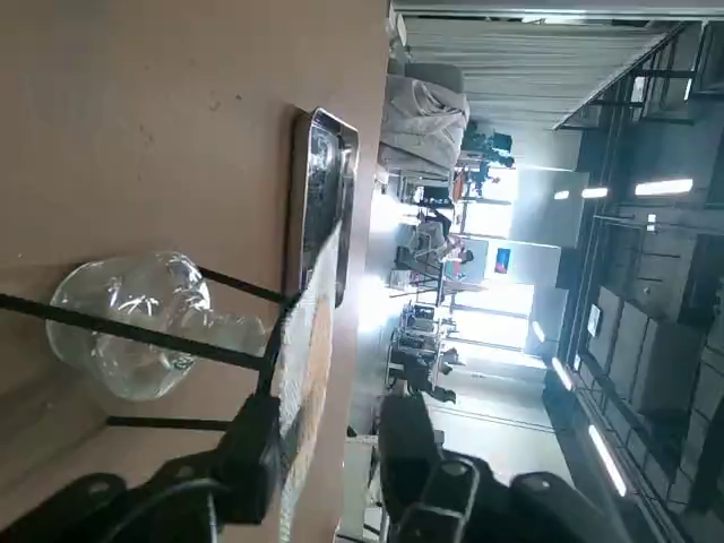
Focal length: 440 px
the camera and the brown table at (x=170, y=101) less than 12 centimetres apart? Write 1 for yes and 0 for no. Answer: 0
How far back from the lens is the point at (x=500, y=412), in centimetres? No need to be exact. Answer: about 605 centimetres
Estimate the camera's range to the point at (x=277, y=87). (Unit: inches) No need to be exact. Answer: about 16 inches
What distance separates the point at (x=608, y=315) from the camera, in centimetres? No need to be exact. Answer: about 564 centimetres
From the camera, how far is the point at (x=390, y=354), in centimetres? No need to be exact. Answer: about 663 centimetres
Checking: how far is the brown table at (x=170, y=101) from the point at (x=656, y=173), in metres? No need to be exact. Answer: about 5.83 metres
